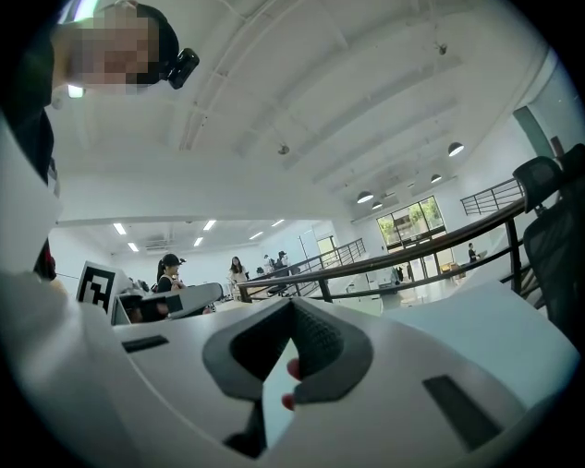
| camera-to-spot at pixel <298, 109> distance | 218 centimeters |
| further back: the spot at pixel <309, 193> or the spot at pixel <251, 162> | The spot at pixel <309, 193> |
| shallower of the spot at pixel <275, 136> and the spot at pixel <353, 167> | The spot at pixel <275, 136> |
